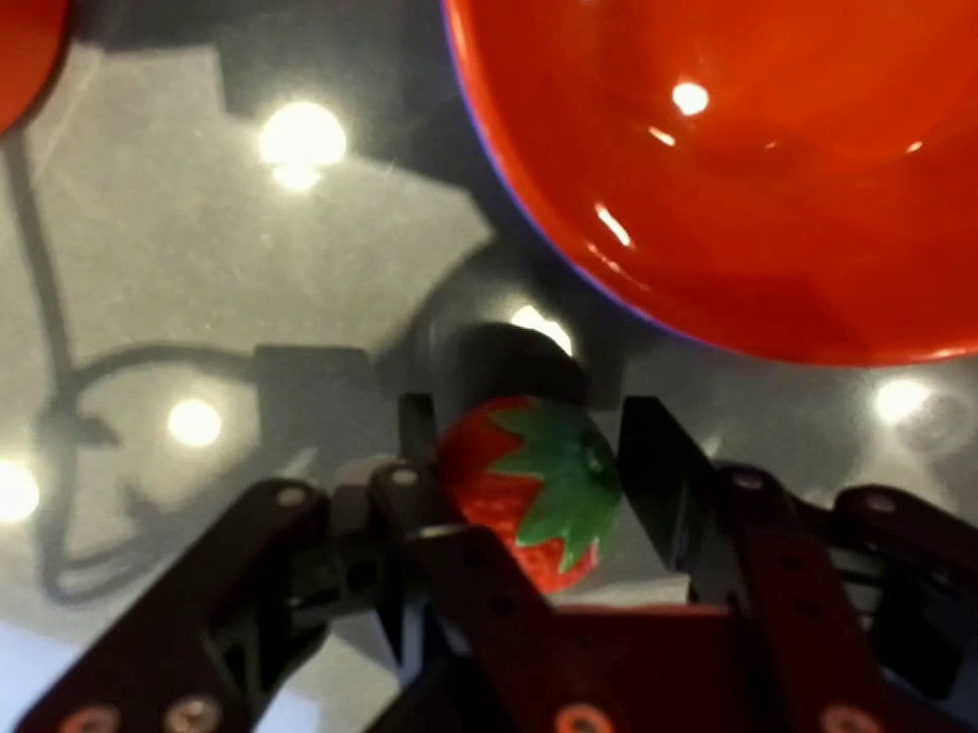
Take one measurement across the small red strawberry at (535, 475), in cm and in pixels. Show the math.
Actual size ≈ 4.0 cm
Edges: (472, 411), (606, 546)
Apparent size = √((606 − 472)² + (546 − 411)²) = 190 px
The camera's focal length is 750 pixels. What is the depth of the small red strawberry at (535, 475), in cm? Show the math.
Depth = focal length × actual size / apparent size = 750 × 4.0 / 190 = 15.8 cm
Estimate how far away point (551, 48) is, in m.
0.14
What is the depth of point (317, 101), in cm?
16.2
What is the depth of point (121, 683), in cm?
8.0
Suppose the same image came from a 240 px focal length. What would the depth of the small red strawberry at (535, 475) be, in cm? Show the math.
Depth = focal length × actual size / apparent size = 240 × 4.0 / 190 = 5.1 cm
